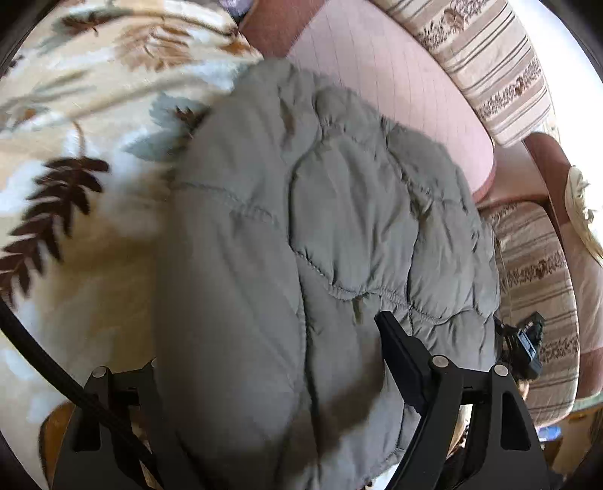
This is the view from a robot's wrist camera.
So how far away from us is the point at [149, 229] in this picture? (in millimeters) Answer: 136 mm.
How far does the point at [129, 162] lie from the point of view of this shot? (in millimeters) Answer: 134 mm.
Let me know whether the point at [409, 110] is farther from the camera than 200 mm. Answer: Yep.
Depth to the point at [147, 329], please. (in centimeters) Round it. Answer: 12 cm.
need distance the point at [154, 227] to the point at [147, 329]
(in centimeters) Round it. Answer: 7 cm.
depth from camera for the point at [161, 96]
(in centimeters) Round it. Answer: 16 cm.
